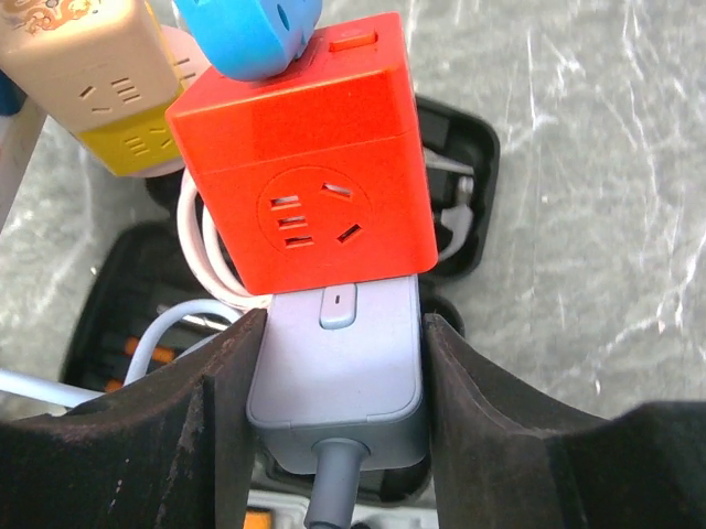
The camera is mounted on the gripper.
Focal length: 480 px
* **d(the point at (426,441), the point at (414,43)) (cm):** 39.9
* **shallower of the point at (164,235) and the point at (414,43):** point at (164,235)
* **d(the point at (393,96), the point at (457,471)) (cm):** 7.9
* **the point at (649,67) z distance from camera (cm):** 43.5
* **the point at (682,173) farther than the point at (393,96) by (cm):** 29.8
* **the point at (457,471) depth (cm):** 8.6
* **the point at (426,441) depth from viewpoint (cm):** 12.3
